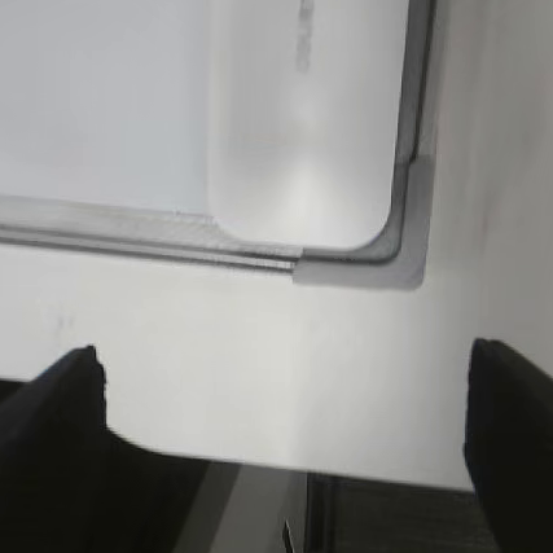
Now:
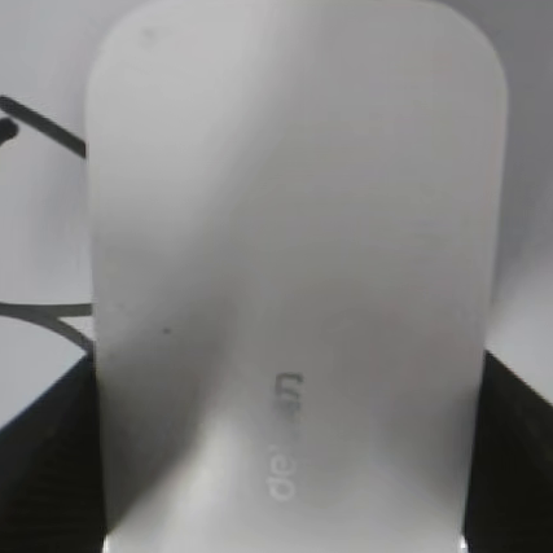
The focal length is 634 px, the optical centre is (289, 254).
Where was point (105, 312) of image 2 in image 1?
out of view
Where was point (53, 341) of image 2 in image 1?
out of view
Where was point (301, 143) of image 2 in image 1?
out of view
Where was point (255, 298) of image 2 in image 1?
out of view
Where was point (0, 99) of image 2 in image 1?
out of view
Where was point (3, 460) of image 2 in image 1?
on the gripper
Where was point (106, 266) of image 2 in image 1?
out of view
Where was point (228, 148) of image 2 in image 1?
out of view
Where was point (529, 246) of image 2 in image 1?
out of view
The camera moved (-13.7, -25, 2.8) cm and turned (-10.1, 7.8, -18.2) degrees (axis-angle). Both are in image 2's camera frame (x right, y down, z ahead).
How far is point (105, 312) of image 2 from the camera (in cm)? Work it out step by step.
Match in image 1: out of view, so can't triangulate
Depth by eye: about 9.8 cm
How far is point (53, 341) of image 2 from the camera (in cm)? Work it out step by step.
Match in image 1: out of view, so can't triangulate
Depth by eye: about 16.4 cm
